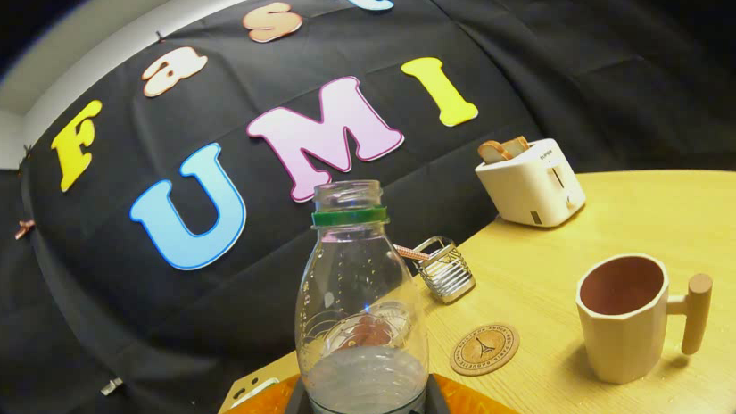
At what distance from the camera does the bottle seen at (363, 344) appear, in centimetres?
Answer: 9.6 cm.
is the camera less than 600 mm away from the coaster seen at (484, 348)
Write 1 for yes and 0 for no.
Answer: 1
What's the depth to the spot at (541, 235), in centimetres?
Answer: 48.5 cm.
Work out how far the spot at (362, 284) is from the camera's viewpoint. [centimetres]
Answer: 10.2 cm.
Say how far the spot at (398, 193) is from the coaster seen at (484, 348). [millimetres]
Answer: 519 mm.
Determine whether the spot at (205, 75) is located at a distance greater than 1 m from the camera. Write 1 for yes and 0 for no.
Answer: 0
